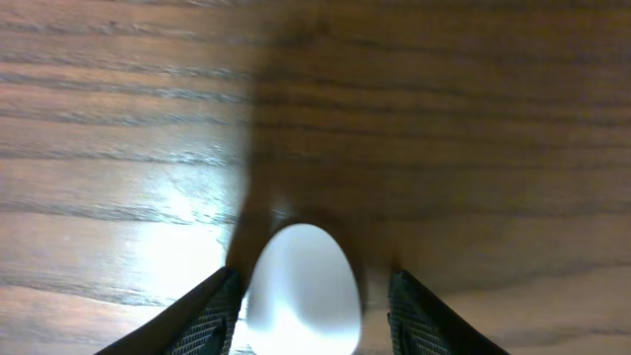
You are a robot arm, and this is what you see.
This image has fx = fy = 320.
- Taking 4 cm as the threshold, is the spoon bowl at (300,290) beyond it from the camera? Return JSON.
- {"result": true}
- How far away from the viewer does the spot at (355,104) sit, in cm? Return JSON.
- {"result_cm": 8.0}
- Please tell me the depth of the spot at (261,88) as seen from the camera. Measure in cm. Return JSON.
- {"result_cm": 7.9}
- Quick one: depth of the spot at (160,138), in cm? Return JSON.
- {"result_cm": 8.4}
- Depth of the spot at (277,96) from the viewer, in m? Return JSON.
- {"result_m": 0.080}
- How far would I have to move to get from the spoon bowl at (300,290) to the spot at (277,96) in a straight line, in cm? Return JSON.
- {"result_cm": 5.3}
